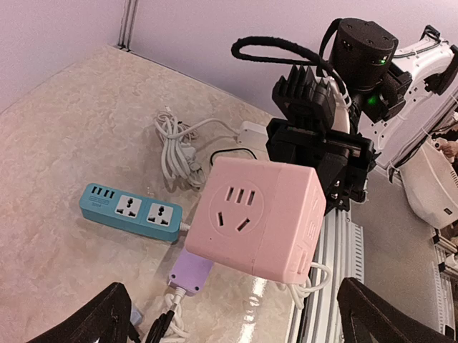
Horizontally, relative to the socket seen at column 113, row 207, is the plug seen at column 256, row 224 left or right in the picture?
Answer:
right
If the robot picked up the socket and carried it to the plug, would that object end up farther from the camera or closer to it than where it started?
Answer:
closer
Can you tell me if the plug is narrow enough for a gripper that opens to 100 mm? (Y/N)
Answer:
Y
